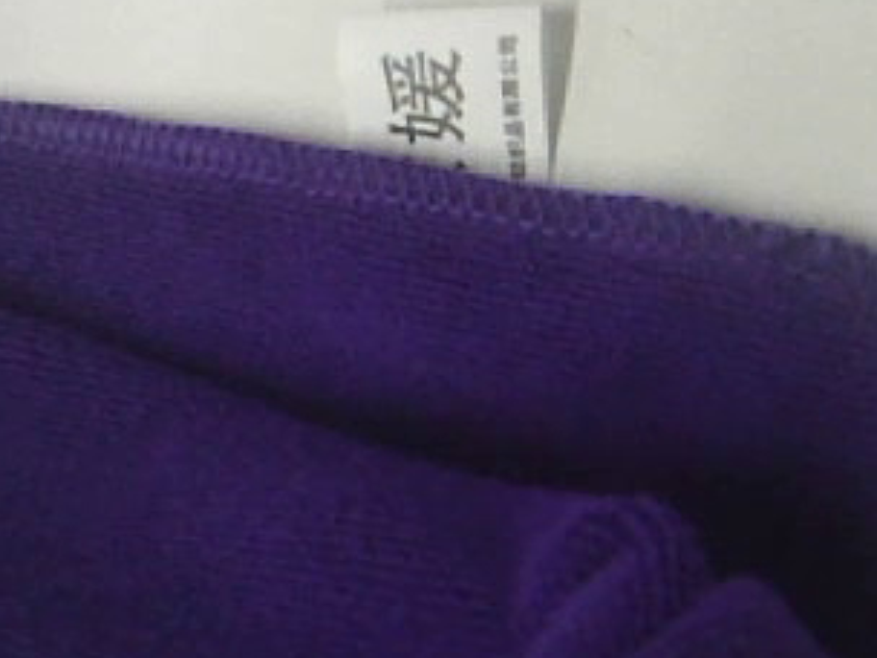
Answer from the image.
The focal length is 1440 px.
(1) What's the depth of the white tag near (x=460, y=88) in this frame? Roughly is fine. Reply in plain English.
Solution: The range from the camera to the white tag near (x=460, y=88) is 15 cm.
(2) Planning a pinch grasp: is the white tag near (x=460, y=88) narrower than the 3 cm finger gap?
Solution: Yep
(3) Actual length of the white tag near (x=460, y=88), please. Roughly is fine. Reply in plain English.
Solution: The object referred to as the white tag near (x=460, y=88) is roughly 2 cm long.
